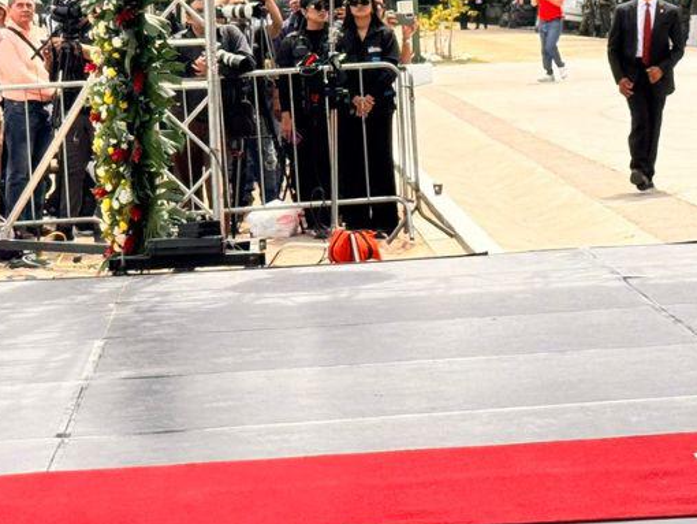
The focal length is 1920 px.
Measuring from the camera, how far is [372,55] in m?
14.2

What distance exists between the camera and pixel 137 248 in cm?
1243

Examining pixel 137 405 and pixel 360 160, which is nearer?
pixel 137 405

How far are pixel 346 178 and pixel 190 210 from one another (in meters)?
1.35

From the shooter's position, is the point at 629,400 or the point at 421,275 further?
the point at 421,275

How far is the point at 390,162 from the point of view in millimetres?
14649

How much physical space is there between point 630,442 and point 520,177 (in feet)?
35.9

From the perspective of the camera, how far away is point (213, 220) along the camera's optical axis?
1255 centimetres

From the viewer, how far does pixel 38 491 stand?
6.72 metres

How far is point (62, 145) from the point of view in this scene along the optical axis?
47.8ft

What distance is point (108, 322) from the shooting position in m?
10.4

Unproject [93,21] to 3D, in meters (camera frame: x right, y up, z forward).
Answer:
(-1.64, 1.54, 12.26)

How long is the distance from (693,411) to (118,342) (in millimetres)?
3357

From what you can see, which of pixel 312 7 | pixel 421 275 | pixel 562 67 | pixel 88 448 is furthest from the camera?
pixel 562 67

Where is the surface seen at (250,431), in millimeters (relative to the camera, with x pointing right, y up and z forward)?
(-382, -660, 7556)

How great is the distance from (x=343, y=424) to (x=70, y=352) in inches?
94.3

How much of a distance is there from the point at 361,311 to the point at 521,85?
21.0 metres

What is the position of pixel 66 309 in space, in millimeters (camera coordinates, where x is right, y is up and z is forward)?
(-1591, -269, 10851)

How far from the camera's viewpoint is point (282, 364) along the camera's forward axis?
29.3ft

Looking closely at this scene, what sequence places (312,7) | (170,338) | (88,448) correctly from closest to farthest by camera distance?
(88,448) < (170,338) < (312,7)

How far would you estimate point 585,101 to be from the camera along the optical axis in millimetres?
26542

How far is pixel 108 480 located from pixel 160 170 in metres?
5.65

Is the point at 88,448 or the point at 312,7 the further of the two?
the point at 312,7
